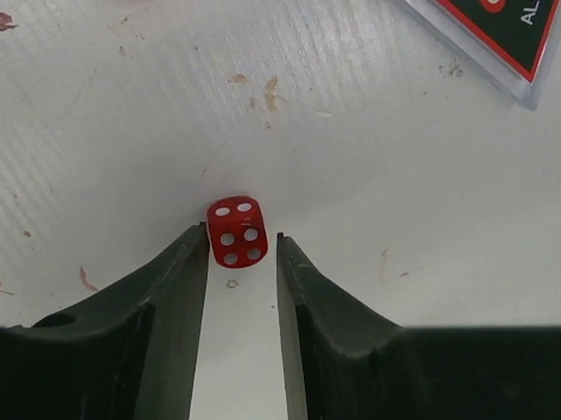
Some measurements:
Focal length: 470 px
Query: depth from camera for the red die at (236, 231)
(A) 9.5 cm (B) 6.2 cm (C) 14.7 cm (D) 4.0 cm
Result: (C)
Query: Judging from the image, how far is the red die at (236, 231) from point (87, 45)?
(A) 3.7 cm (B) 6.9 cm
Result: (B)
Query: Which sits closer to the camera, point (227, 325) or point (87, 45), in this frame?
(A) point (227, 325) (B) point (87, 45)
Result: (B)
Query: What's the depth to point (206, 317)?
(A) 10.1 cm (B) 18.0 cm (C) 32.2 cm
Result: (B)
Query: So how far is point (227, 325) from point (206, 317)?
Result: 0.9 cm
Query: From the camera's point of view, which is nearer: point (530, 182) or point (20, 240)?
(A) point (530, 182) (B) point (20, 240)
Result: (B)
